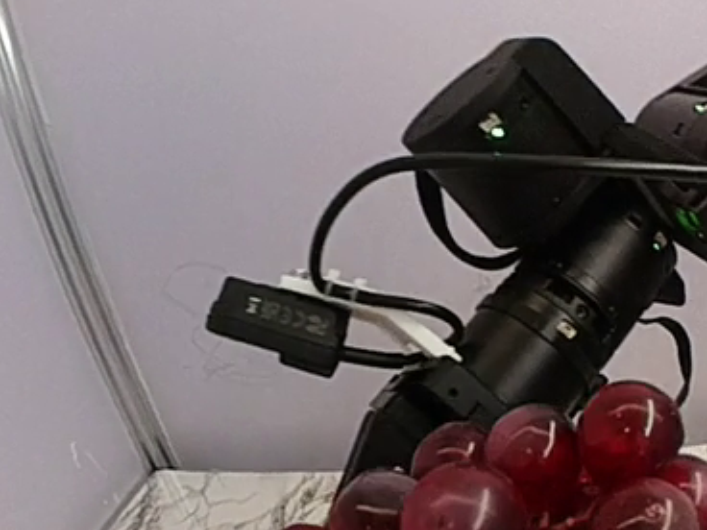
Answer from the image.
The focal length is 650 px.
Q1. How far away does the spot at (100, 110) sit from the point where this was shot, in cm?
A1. 64.9 cm.

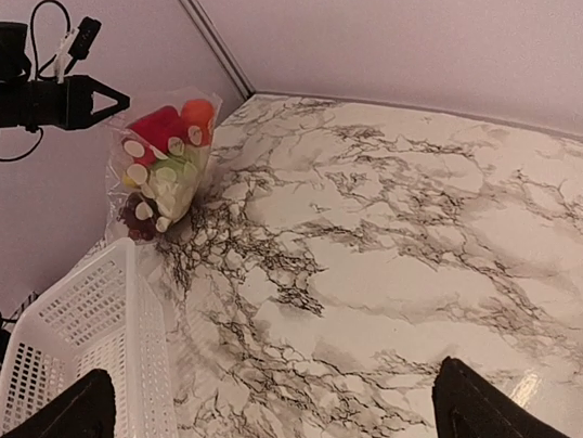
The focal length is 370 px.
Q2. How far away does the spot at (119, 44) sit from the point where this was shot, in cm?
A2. 70.1 cm.

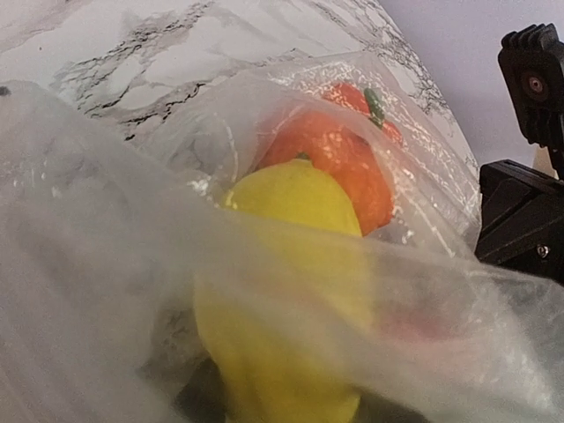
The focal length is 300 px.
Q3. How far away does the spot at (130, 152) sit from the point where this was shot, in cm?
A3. 11.4 cm.

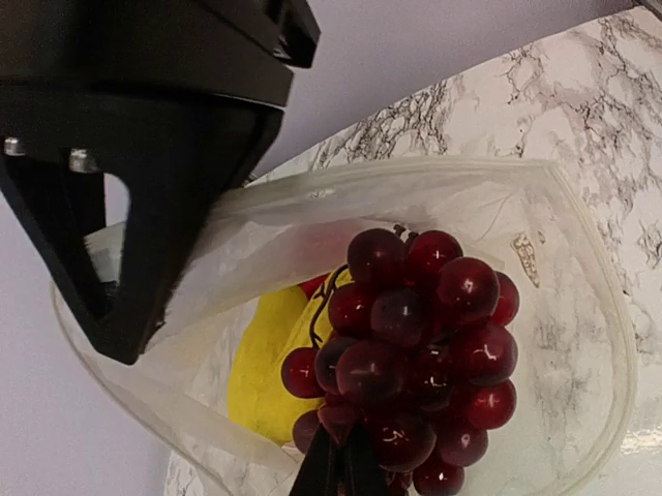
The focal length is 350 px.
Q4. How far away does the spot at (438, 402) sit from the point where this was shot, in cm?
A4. 10.1 cm.

